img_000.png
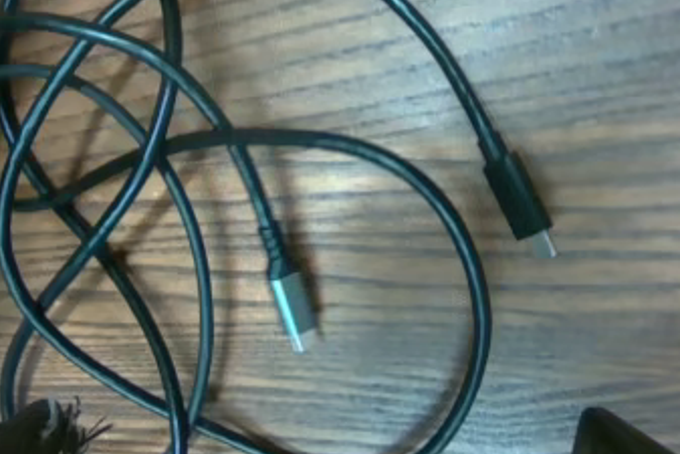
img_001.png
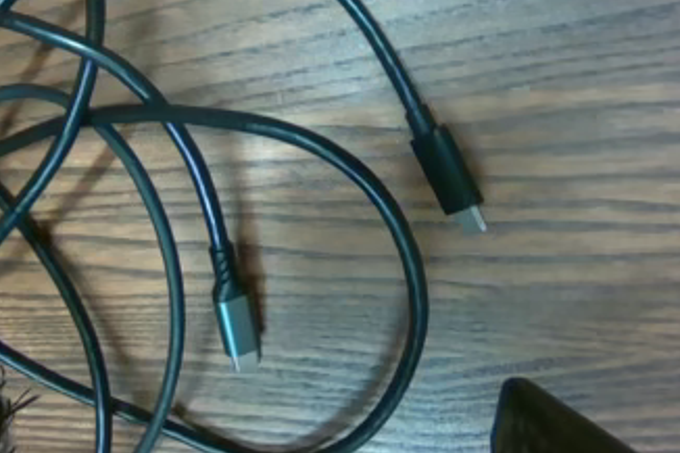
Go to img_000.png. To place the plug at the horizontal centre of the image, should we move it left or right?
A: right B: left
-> B
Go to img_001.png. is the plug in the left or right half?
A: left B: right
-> A
